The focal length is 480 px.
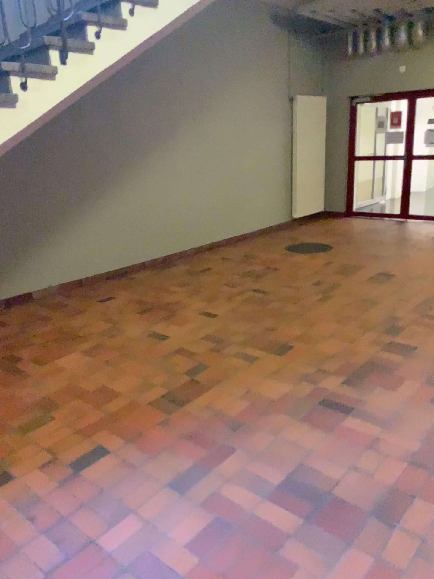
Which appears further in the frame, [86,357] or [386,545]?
[86,357]

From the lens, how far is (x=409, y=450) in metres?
2.34

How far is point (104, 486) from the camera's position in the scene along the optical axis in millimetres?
2199

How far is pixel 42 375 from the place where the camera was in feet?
10.8

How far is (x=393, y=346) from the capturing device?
3.49 metres

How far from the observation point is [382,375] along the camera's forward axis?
3.08 meters

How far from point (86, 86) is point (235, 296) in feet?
7.80

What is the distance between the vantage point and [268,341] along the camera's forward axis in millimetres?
3678

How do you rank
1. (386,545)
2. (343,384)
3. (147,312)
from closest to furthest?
(386,545)
(343,384)
(147,312)

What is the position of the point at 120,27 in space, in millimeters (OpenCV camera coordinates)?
(-672, -1787, 3344)

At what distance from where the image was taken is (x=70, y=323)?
4211 mm

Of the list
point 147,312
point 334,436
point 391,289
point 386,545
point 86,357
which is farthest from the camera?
point 391,289

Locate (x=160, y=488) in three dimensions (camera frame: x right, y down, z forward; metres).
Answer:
(-0.25, 0.93, 2.18)

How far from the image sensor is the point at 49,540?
1.91m

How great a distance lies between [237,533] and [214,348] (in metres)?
1.77

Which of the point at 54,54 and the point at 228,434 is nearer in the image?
the point at 228,434

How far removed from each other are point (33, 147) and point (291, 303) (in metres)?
2.98

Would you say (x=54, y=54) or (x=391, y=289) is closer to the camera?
(x=54, y=54)

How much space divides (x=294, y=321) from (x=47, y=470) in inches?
92.6

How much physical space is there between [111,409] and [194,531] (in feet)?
3.55

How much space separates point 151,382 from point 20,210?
8.84ft

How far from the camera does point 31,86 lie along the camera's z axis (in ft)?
9.55

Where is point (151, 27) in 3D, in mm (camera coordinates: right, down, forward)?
(-485, -1921, 3594)
